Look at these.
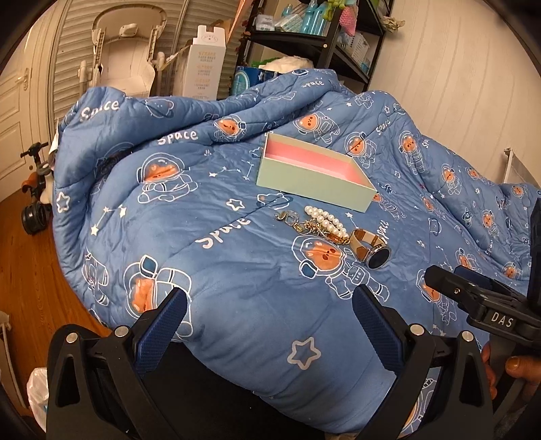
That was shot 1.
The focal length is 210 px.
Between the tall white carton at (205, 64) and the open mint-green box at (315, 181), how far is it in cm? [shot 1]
52.4 cm

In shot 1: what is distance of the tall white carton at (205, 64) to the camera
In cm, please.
46.3 cm

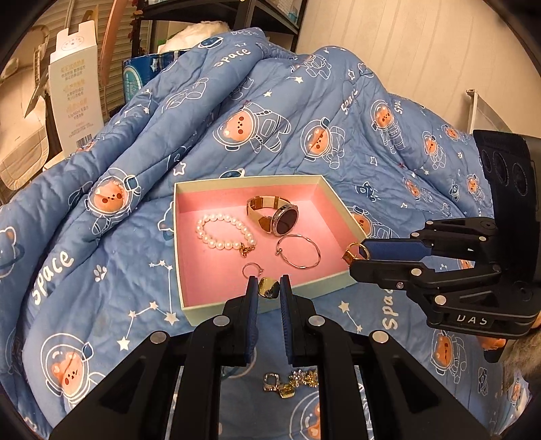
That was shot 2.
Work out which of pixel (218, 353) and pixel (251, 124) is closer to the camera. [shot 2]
Pixel (218, 353)

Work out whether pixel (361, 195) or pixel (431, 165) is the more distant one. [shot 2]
Pixel (431, 165)

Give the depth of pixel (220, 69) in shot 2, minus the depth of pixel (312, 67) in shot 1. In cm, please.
-46.9 cm

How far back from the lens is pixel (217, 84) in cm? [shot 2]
24.5 cm

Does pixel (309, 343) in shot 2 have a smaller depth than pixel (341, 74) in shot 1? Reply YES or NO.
YES

